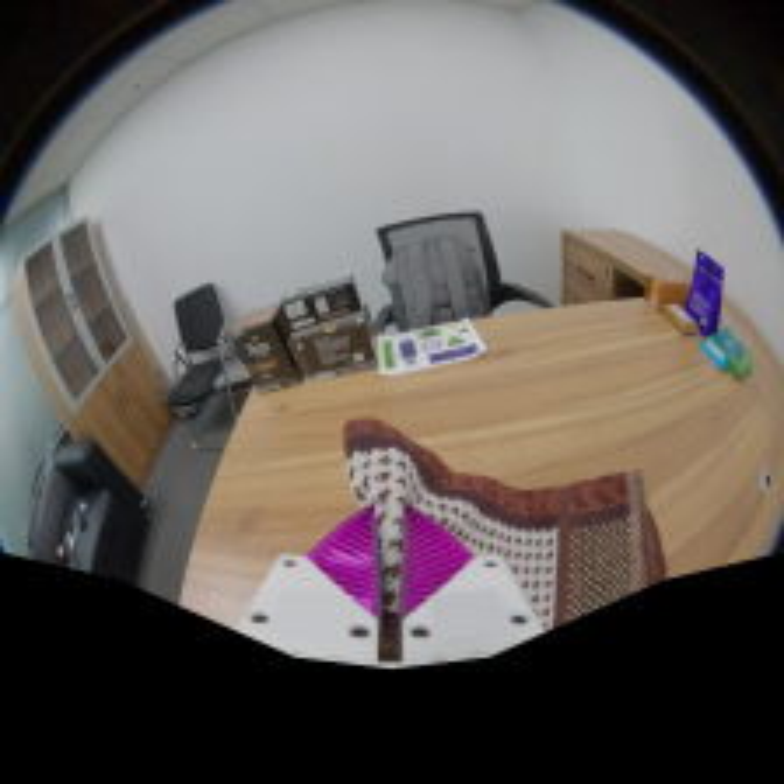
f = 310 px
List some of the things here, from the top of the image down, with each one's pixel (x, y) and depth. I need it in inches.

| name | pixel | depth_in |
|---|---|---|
| wooden drawer cabinet | [596, 264] | 36.9 |
| black mesh office chair | [442, 267] | 36.8 |
| gray backpack | [432, 281] | 37.0 |
| black chair | [491, 292] | 41.9 |
| black cardboard box | [330, 299] | 18.9 |
| black chair | [197, 316] | 60.3 |
| black cardboard box | [260, 337] | 19.7 |
| black cardboard box | [337, 348] | 20.7 |
| white printed paper | [425, 348] | 22.5 |

